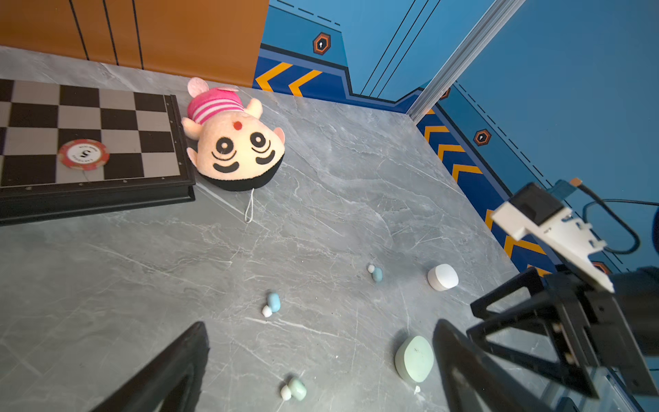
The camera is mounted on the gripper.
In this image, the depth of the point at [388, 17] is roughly 535 mm.
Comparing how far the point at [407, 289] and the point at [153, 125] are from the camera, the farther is the point at [407, 289].
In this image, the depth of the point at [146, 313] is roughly 238 mm.
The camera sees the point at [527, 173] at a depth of 612 mm.
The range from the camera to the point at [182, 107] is 395 mm.
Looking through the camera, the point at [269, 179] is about 347 mm away.
